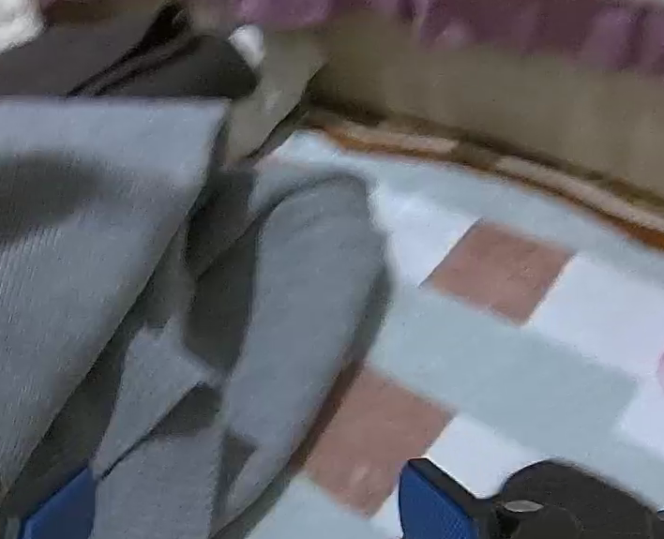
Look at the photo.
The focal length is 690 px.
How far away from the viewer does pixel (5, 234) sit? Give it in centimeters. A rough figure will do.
That's 27 centimeters.
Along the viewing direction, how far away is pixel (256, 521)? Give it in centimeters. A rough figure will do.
Close to 31 centimeters.
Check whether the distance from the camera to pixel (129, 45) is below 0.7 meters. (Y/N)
Y
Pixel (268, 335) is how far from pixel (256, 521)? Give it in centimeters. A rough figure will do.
Looks like 10 centimeters.
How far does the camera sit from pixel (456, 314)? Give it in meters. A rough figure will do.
I'd say 0.39 meters.
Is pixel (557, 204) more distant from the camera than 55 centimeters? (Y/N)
N
